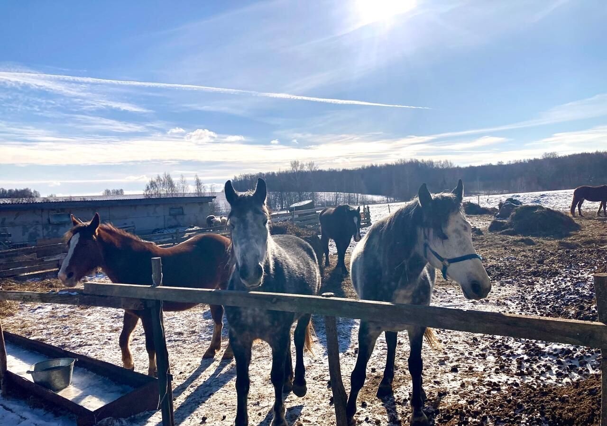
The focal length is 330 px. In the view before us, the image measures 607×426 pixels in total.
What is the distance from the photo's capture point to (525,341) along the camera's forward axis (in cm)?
527

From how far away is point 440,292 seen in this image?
8.47m

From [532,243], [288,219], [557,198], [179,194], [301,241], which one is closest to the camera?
[301,241]

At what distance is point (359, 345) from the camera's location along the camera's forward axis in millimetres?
3619

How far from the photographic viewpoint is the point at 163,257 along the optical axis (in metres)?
5.59

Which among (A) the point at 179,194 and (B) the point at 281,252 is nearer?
(B) the point at 281,252

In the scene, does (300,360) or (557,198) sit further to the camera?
(557,198)

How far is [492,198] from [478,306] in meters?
42.6

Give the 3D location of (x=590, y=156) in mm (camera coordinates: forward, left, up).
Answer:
(71125, -61287, 12115)

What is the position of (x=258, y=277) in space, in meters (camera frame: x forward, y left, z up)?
(2.90, 0.39, -0.56)

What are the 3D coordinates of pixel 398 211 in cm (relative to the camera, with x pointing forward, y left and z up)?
(366, -104, 2)

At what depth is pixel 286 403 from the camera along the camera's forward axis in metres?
4.32

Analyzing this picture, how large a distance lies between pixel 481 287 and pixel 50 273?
15176 mm

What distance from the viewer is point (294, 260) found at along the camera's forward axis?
4.35m

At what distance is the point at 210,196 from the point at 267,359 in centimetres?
2251

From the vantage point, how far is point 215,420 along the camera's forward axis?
159 inches

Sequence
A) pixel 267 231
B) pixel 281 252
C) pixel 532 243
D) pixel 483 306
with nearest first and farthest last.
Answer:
pixel 267 231
pixel 281 252
pixel 483 306
pixel 532 243

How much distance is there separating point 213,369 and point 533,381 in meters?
4.53

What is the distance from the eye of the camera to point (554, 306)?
21.4 ft

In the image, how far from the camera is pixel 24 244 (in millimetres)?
16406

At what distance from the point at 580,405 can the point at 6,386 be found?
22.8 feet

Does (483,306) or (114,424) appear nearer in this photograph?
(114,424)

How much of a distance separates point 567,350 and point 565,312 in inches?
74.6
